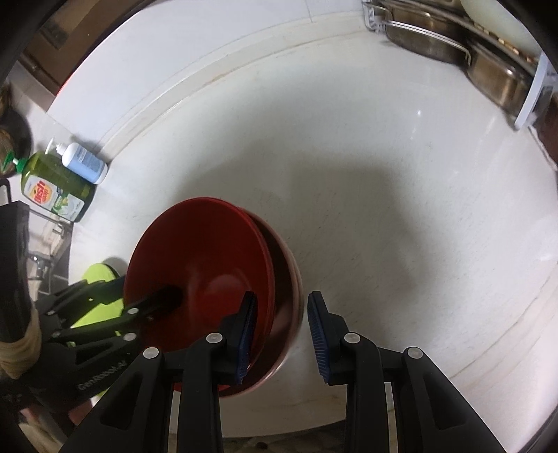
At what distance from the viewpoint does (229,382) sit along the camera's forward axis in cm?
6.5

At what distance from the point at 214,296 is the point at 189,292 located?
22 millimetres

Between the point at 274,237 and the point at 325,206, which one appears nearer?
the point at 274,237

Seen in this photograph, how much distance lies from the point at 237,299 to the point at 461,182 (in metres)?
0.238

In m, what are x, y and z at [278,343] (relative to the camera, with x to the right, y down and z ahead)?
(-0.002, 0.050, 0.095)

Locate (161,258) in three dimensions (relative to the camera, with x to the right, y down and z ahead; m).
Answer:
(-0.095, 0.015, 0.149)

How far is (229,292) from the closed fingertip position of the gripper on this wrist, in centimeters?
5.2

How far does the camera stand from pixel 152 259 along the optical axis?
0.475 ft

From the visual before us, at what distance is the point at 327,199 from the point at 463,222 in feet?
0.443

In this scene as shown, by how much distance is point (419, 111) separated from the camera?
19.4 cm

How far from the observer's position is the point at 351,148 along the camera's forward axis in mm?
201

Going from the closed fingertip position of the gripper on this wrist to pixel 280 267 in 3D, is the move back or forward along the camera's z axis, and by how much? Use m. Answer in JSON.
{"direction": "back", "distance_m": 0.026}

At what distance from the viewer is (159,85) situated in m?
0.305

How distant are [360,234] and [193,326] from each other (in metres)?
0.158

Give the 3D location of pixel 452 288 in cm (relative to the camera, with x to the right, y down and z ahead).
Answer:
(14.0, 4.1, 13.4)

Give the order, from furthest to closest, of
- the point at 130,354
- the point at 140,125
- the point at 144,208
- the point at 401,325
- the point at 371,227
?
1. the point at 140,125
2. the point at 144,208
3. the point at 371,227
4. the point at 401,325
5. the point at 130,354

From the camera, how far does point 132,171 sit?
0.320m

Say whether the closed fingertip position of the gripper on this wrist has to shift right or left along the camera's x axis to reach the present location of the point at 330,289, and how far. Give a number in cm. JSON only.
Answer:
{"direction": "right", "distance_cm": 3.6}

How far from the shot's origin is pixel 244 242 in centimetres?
14.0

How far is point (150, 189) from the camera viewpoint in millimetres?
277

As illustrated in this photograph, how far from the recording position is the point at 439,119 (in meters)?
0.183

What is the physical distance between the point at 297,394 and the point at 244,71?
0.502 m

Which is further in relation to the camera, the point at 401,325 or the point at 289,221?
the point at 289,221

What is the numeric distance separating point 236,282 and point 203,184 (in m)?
0.144

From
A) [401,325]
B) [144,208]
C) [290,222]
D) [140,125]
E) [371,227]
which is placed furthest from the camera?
[140,125]

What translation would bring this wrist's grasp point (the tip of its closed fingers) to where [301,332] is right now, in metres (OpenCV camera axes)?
(0.013, 0.038, 0.030)

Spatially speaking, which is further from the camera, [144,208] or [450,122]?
[144,208]
